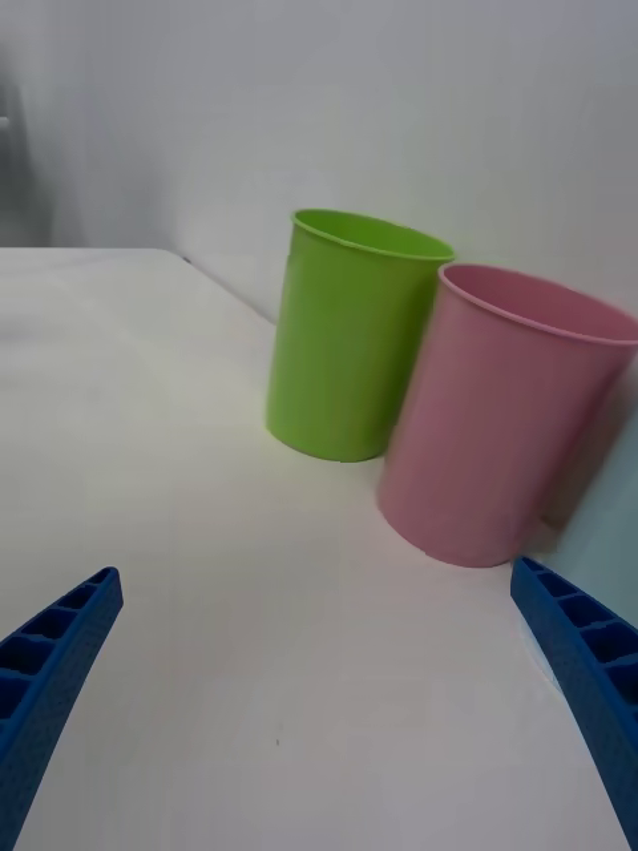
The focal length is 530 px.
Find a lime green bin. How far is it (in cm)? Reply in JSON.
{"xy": [348, 339], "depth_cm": 48.0}
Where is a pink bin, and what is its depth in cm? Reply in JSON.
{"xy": [499, 414], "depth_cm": 38.1}
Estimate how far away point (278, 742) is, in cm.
29.9
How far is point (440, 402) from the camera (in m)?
0.41
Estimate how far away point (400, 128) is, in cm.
57.5
